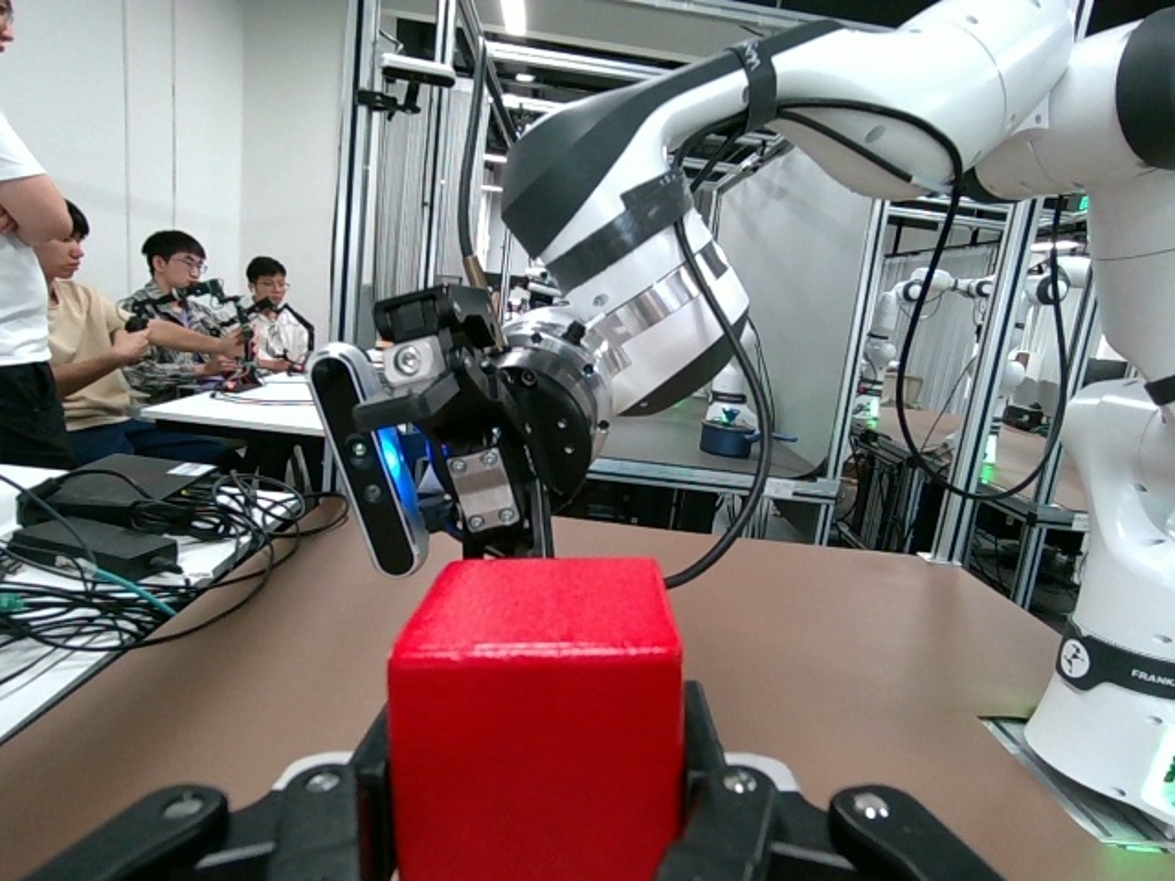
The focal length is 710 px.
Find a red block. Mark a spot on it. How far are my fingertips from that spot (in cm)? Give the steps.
Where the fingertips would meet: pixel (548, 717), depth ≈ 16.4 cm
Red block: pixel (537, 714), depth ≈ 11.7 cm
Ahead = object depth - fingertip depth = 11.7 - 16.4 = -4.7 cm
Right of the fingertips ≈ 0.1 cm
Down from the fingertips ≈ -1.8 cm
Total distance = √(ahead² + right² + down²) = √((-4.7)² + 0.1² + (-1.8)²) = 5.0 cm
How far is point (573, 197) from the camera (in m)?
0.41
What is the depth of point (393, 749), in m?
0.12
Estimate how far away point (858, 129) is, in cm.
44.6
